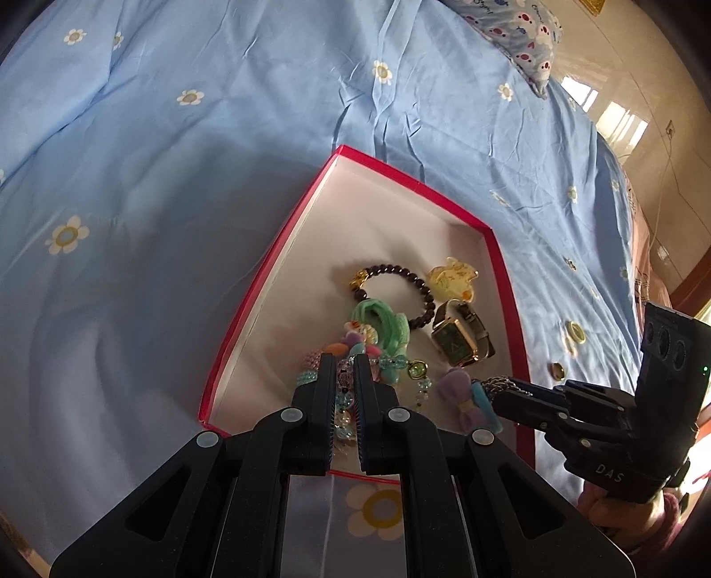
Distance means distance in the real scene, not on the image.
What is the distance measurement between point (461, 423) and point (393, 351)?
69mm

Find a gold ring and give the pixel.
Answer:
(557,370)

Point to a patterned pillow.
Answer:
[525, 35]

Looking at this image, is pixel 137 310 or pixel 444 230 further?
pixel 444 230

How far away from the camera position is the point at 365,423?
7.6 cm

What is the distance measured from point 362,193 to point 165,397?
24.9 centimetres

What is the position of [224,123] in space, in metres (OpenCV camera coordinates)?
(-0.165, -0.235, 0.303)

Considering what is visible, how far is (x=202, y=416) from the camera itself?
0.091m

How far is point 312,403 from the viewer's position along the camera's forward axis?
8.6 cm

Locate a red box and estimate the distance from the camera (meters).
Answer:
[413,183], 0.287 meters

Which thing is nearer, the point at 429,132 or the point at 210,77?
the point at 210,77

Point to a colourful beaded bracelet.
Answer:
(344, 400)

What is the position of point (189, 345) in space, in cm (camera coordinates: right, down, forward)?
(-9.1, 3.2, 14.2)

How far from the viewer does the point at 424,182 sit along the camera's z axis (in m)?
0.369

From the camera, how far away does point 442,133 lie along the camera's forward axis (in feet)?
1.455

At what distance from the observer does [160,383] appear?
0.124 meters

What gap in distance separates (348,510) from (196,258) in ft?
0.626

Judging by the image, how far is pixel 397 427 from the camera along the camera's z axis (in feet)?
0.234

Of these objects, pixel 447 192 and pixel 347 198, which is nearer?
pixel 347 198

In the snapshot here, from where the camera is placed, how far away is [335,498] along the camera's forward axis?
0.115 m

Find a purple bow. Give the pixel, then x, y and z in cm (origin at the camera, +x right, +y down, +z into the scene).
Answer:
[457,387], at (7.2, 5.9, 15.2)

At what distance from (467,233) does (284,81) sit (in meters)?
0.373
